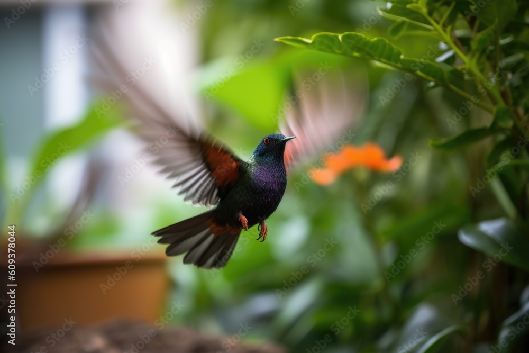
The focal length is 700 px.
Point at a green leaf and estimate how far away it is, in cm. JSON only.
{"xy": [370, 52], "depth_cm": 40.5}
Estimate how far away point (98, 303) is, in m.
0.745
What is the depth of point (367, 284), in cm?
78.3
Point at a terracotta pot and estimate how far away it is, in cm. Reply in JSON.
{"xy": [90, 288], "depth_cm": 72.1}
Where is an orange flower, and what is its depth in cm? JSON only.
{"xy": [355, 159], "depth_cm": 55.7}
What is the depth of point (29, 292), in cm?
70.2
